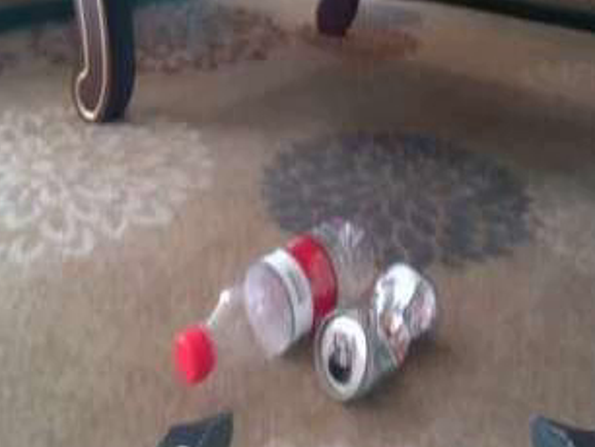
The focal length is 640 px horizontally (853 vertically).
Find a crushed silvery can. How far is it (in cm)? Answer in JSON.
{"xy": [362, 346], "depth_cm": 50.5}
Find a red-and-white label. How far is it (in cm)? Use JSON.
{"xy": [300, 265], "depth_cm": 54.6}
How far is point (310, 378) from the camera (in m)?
0.531
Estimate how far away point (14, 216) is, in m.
0.724
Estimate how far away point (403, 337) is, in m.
0.541
